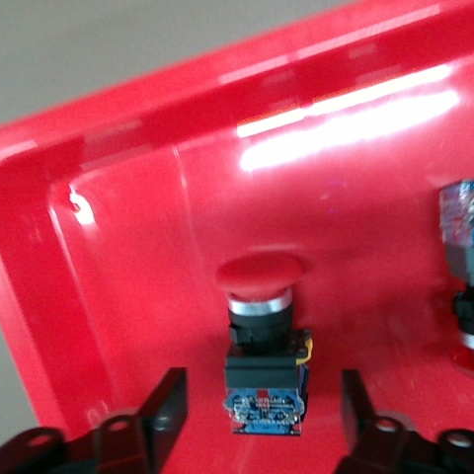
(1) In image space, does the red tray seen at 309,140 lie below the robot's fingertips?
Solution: No.
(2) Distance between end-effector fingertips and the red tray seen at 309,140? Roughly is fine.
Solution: 11 centimetres from the fingertips.
